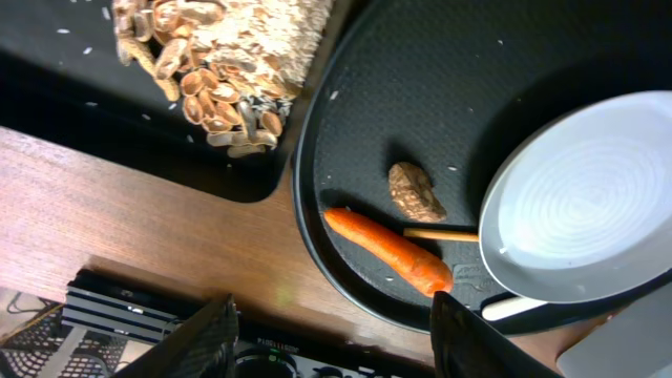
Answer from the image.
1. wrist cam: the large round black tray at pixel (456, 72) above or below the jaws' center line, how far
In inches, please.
up: 1.7
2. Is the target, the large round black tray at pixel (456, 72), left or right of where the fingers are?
right
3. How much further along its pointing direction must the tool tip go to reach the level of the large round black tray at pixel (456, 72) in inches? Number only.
6.5
